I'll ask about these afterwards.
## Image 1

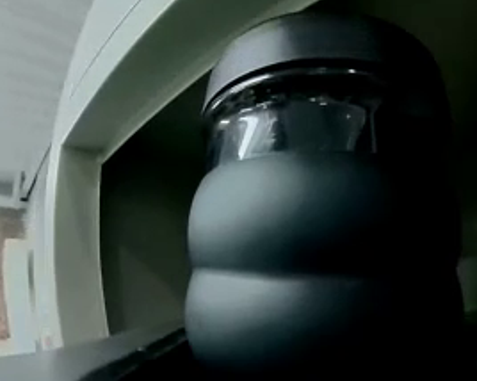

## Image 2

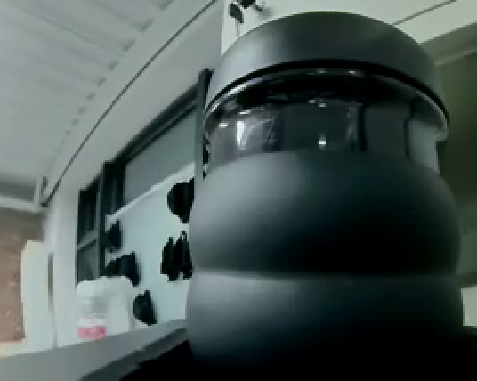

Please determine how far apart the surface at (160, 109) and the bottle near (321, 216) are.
247.0 centimeters.
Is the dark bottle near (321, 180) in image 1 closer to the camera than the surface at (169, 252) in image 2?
Yes.
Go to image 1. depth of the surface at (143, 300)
15.7 centimeters.
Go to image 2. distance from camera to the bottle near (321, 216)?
6.8 centimeters.
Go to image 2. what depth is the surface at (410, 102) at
7.6 centimeters.
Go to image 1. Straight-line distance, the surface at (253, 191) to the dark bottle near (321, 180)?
1.9 centimeters.
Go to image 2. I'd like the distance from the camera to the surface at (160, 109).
233.6 centimeters.
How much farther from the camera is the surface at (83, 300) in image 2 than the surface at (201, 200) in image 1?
121.2 centimeters.
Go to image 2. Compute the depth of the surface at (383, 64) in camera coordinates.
7.4 centimeters.
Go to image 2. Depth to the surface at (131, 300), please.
147.2 centimeters.
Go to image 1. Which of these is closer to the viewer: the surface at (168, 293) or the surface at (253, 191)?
The surface at (253, 191).
